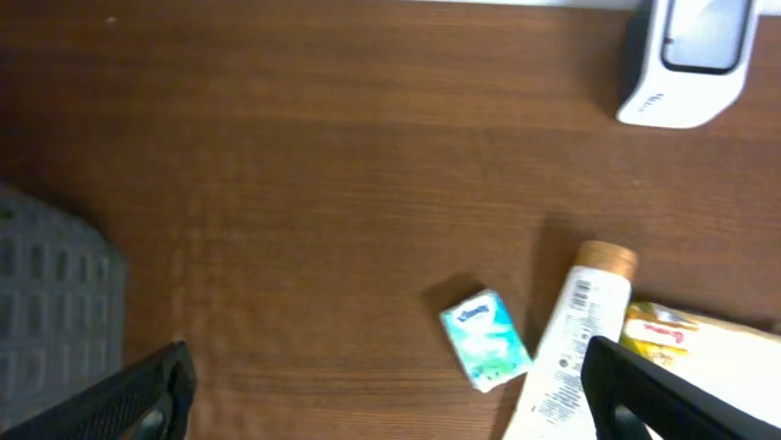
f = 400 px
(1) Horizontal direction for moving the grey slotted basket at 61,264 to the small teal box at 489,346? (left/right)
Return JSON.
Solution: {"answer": "right"}
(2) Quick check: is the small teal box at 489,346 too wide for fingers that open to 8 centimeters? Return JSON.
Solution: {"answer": false}
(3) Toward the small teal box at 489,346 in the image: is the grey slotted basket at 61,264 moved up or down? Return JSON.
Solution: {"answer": "down"}
